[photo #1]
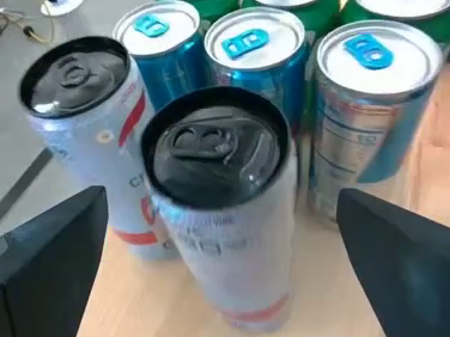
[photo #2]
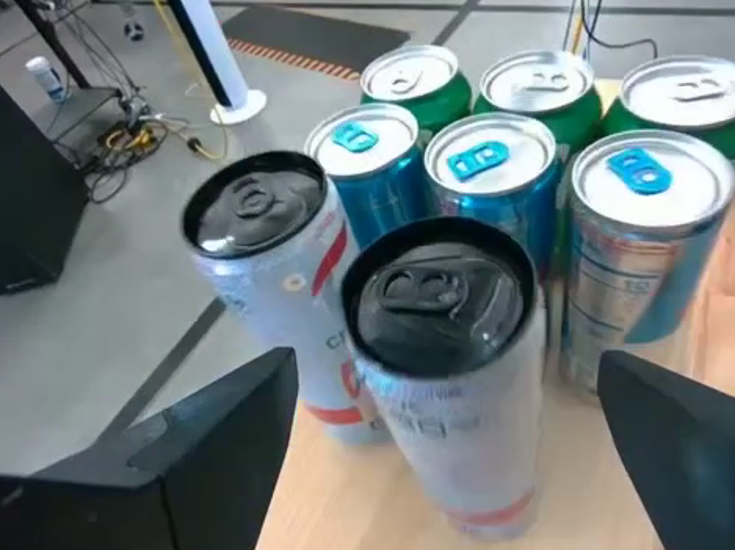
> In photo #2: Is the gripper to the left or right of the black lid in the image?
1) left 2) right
2
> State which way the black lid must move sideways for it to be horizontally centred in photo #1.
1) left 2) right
2
